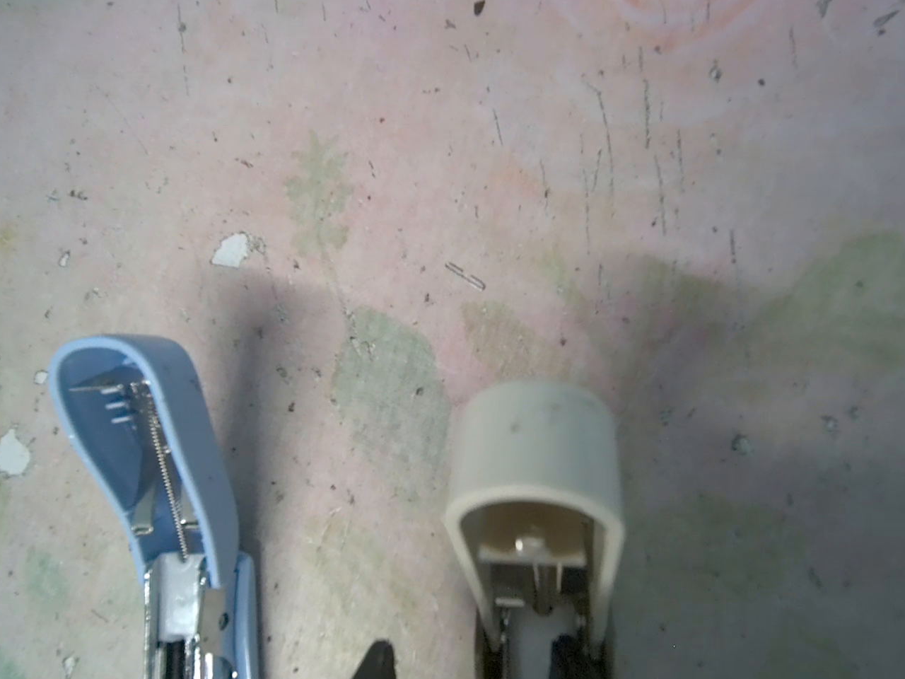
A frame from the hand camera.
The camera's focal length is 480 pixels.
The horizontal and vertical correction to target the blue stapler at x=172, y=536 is 2.9 inches to the left and 0.1 inches up.
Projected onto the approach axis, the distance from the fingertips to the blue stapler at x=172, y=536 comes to 1.2 inches.
